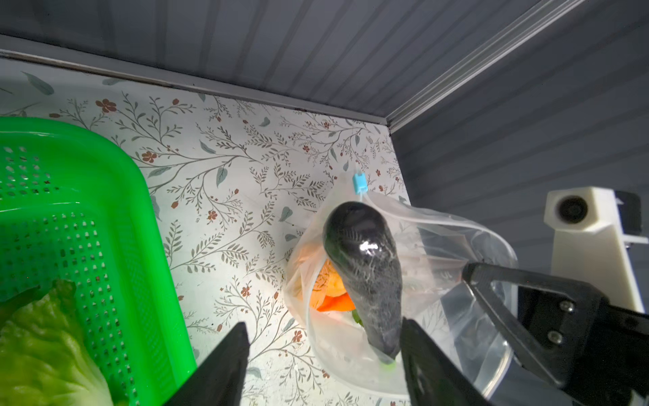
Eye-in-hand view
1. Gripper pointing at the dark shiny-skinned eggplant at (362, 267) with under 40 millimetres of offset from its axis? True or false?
true
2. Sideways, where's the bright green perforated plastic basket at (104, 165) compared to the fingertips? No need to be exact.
204 millimetres to the left
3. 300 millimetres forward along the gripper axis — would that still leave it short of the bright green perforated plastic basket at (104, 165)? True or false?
false
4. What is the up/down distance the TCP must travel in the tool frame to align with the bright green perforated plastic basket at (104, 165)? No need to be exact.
21 millimetres up
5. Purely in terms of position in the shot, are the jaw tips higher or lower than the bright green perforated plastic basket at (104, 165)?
lower
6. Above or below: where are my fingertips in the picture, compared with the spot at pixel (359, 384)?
above
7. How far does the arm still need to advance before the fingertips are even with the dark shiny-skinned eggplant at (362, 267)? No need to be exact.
37 millimetres
